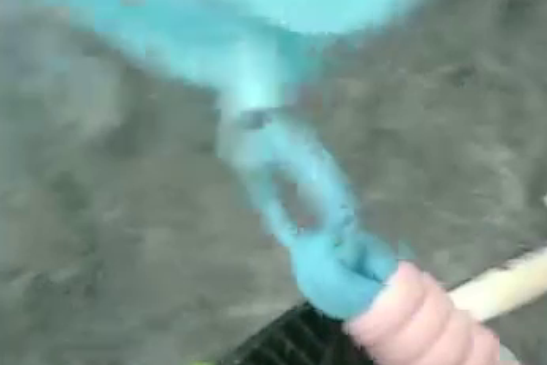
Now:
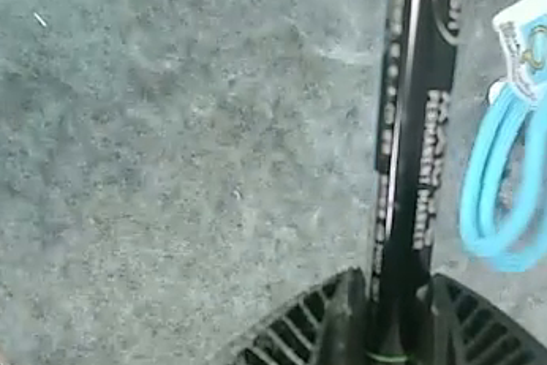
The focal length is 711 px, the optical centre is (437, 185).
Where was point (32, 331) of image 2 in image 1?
out of view
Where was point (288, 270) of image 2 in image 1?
out of view
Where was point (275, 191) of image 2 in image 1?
out of view
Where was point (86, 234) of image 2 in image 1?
out of view
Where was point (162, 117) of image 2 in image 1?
out of view
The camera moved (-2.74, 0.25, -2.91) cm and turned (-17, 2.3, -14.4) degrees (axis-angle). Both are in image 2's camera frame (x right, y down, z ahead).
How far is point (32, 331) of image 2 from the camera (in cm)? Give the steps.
Match in image 1: out of view, so can't triangulate
Depth ≈ 25.0 cm
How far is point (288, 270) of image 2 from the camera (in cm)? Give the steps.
Match in image 1: out of view, so can't triangulate
Depth ≈ 24.8 cm
